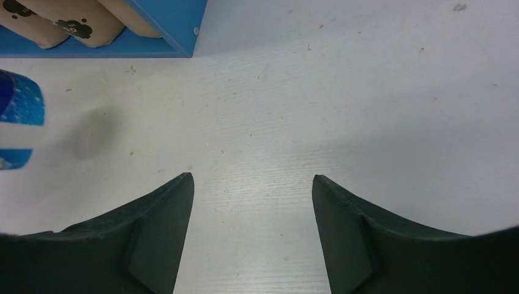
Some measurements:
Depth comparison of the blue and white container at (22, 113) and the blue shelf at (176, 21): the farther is the blue shelf.
